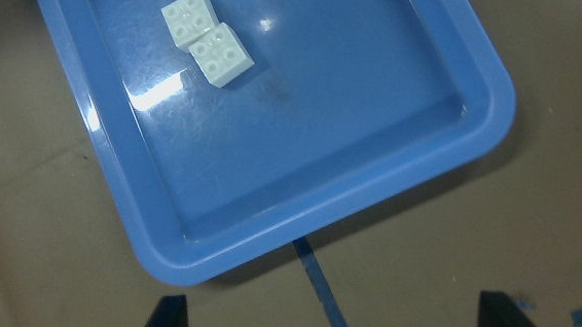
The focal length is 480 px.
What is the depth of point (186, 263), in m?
0.32
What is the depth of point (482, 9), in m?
0.32
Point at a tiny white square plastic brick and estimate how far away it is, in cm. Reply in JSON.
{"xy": [221, 55], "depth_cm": 33.2}
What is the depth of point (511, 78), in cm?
30.9
